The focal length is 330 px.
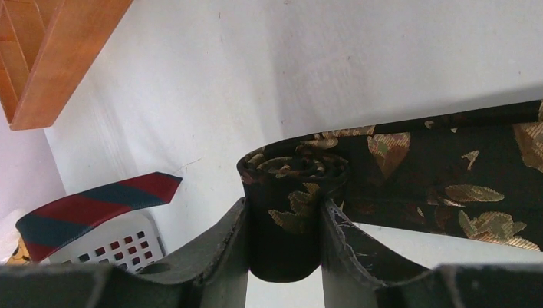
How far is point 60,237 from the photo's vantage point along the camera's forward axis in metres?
0.24

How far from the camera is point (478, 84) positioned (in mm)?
126

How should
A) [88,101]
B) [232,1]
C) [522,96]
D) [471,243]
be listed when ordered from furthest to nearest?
[88,101] → [232,1] → [471,243] → [522,96]

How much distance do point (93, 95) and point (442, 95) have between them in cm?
37.0

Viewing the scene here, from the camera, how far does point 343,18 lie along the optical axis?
0.527 feet

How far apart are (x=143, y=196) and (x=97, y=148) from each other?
0.19m

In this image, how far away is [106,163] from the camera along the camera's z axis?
15.85 inches

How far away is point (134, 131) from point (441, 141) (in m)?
0.29

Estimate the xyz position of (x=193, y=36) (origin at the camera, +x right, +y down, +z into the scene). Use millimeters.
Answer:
(-55, -84, 242)

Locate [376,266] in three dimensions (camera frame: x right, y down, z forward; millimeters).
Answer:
(24, 25, 71)

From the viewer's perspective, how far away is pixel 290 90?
19.2 cm

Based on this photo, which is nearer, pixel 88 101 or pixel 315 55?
pixel 315 55

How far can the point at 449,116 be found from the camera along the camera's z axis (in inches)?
5.22

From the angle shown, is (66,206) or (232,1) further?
(66,206)

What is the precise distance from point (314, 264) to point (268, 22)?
136 mm

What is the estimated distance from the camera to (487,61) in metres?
0.12

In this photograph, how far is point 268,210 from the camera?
128 millimetres

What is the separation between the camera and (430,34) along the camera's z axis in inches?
5.31

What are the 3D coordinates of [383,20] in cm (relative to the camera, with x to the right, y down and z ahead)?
(5.1, -6.0, 14.7)

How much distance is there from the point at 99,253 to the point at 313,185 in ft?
0.78

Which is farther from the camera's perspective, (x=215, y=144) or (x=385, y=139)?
(x=215, y=144)

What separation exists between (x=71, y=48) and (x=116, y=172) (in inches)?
5.39

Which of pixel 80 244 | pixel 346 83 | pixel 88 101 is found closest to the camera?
pixel 346 83
